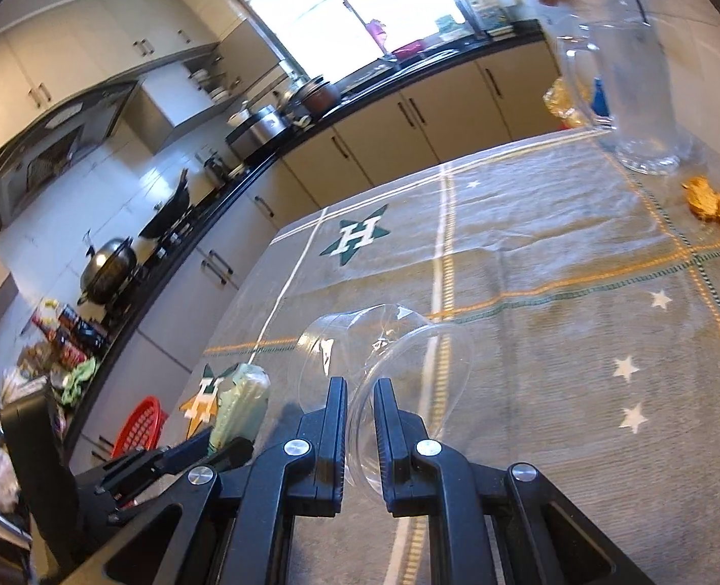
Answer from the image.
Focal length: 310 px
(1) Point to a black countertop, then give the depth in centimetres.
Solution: (236, 189), 124.9 cm
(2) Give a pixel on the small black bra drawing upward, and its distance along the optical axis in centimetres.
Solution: Not in this picture.
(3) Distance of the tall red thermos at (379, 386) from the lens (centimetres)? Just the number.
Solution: Not found.
